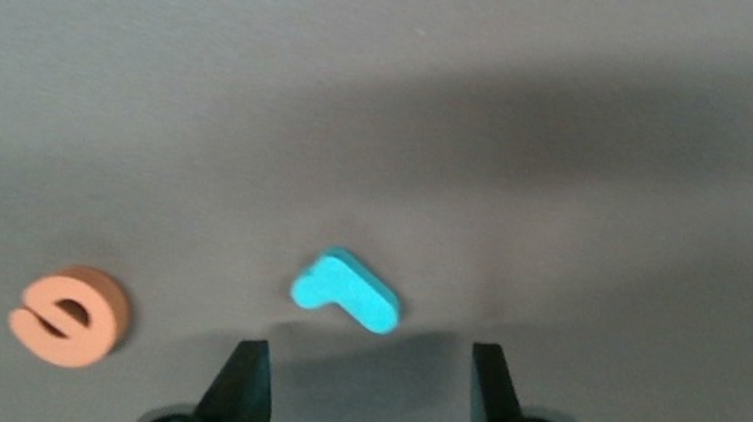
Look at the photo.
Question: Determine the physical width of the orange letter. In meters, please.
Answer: around 0.027 meters

